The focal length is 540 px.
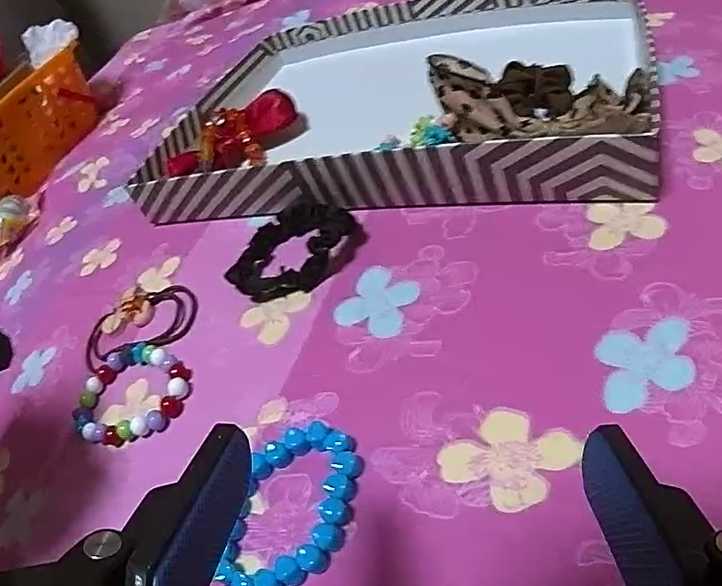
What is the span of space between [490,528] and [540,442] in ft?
0.110

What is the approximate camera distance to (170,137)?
0.382 metres

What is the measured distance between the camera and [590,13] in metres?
0.350

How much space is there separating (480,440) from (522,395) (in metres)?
0.022

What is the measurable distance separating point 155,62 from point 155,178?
0.471 meters

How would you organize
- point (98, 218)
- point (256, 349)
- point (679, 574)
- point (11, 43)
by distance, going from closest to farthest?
point (679, 574), point (256, 349), point (98, 218), point (11, 43)

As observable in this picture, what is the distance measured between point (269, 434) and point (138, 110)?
1.796 ft

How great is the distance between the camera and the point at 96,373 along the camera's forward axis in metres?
0.272

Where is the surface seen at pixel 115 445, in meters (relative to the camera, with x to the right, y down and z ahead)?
(-0.120, 0.073, 0.238)

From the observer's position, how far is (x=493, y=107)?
25.4cm

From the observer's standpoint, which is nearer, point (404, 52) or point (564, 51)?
point (564, 51)

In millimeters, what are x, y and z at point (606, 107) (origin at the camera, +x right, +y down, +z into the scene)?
(122, -94, 242)

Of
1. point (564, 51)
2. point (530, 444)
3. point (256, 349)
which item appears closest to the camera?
point (530, 444)

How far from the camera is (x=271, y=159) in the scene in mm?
367

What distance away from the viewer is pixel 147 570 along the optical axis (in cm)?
7.0

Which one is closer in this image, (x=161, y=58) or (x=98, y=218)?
(x=98, y=218)

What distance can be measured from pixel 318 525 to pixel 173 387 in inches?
4.17

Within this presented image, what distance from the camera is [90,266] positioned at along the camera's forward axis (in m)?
0.376

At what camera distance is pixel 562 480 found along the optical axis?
15.5 cm

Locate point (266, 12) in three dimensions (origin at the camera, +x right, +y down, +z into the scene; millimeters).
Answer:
(-147, -415, 727)

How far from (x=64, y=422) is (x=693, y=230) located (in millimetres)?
329

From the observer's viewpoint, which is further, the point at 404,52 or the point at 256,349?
the point at 404,52

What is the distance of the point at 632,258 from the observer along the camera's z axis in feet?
0.664
